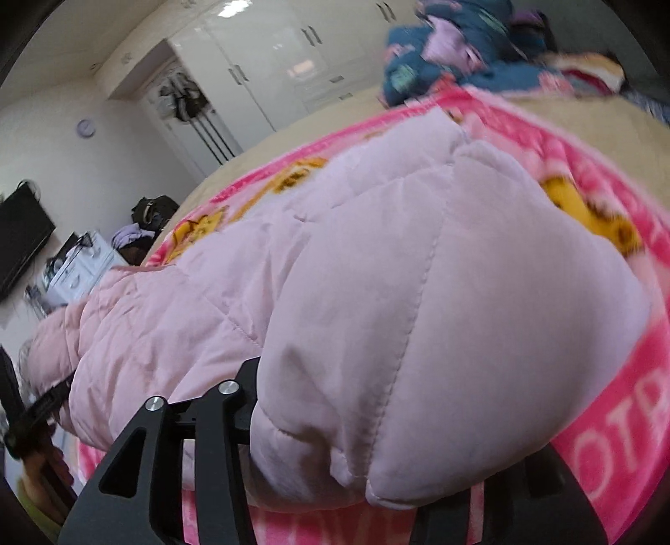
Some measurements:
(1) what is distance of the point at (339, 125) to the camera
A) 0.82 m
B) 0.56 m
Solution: A
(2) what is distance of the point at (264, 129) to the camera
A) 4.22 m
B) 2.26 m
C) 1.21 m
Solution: B
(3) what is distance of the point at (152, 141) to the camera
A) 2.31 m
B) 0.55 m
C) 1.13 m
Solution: A
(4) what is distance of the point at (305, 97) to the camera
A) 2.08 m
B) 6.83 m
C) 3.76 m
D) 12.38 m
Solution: A
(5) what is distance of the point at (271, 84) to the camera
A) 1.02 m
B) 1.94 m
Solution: B
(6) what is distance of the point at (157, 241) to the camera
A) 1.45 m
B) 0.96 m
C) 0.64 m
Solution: B
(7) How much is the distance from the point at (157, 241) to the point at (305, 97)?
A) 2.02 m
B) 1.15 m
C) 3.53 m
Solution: A
